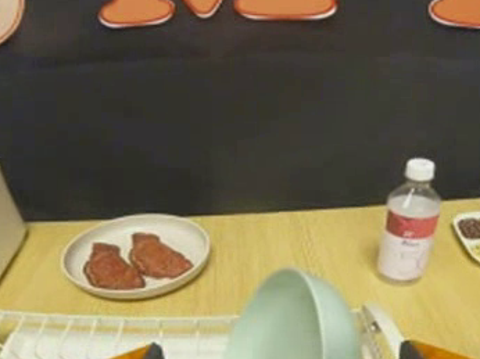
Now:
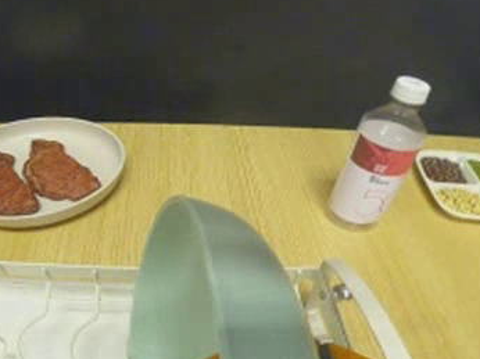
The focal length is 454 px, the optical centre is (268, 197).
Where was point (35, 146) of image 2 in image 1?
[135, 238]
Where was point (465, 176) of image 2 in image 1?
out of view
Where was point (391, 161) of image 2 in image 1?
[417, 227]
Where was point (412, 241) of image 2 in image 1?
[451, 290]
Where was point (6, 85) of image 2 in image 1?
[101, 188]
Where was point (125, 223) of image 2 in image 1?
[215, 292]
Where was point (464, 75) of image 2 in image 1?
out of view
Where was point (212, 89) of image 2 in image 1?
[275, 181]
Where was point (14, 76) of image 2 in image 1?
[108, 181]
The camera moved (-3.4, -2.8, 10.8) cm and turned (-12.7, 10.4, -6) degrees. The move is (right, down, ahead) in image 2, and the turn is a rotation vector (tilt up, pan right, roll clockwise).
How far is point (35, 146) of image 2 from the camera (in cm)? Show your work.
Match in image 1: (135, 238)
Lens distortion: too large to triangulate
Depth by eye ~ 45.4 cm
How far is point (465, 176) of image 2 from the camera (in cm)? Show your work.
Match in image 1: out of view, so can't triangulate
Depth by eye ~ 54.6 cm
